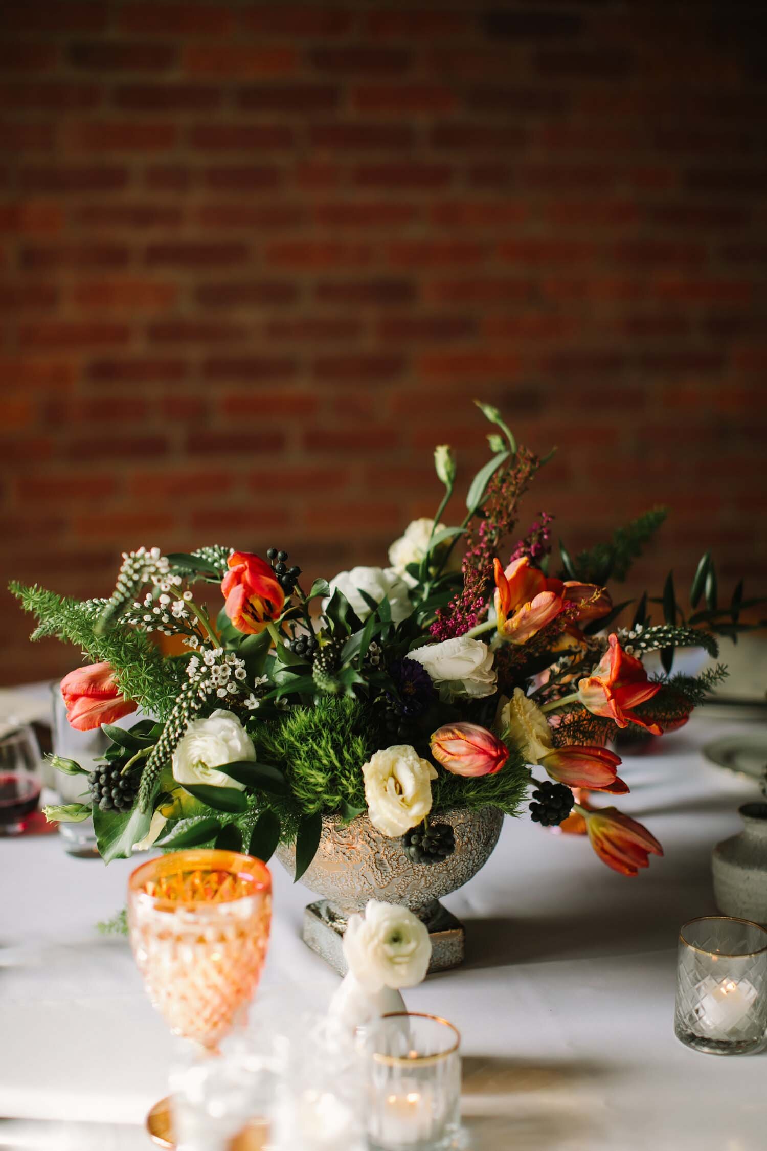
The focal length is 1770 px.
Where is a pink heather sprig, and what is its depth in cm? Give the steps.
Position in the image: (486, 546)
Opposite edges: (449, 638), (524, 449)
Span in the image = √((524 − 449)² + (638 − 449)²) = 203 px
Actual span ≈ 16.8 cm
Distance from the camera = focal length × actual span ÷ span in the image = 1770 × 16.8 ÷ 203 = 146.5 cm
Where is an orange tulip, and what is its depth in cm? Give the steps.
Position in the image: (619, 688)
Opposite edges: (603, 656), (653, 734)
Span in the image = √((653 − 603)² + (734 − 656)²) = 93 px
Actual span ≈ 7.0 cm
Distance from the camera = focal length × actual span ÷ span in the image = 1770 × 7.0 ÷ 93 = 133.2 cm
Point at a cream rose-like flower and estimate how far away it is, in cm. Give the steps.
Position in the image: (397, 789)
Opposite edges: (393, 837), (401, 744)
Span in the image = √((401 − 393)² + (837 − 744)²) = 93 px
Actual span ≈ 6.8 cm
Distance from the camera = focal length × actual span ÷ span in the image = 1770 × 6.8 ÷ 93 = 129.4 cm
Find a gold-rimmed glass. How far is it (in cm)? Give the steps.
Position in the image: (199, 937)
Opposite edges: (199, 849), (201, 1045)
Span in the image = √((201 − 199)² + (1045 − 849)²) = 196 px
Actual span ≈ 13.1 cm
Distance from the camera = focal length × actual span ÷ span in the image = 1770 × 13.1 ÷ 196 = 118.3 cm
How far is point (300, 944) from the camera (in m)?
1.49
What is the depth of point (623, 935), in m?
1.51
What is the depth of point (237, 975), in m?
1.19
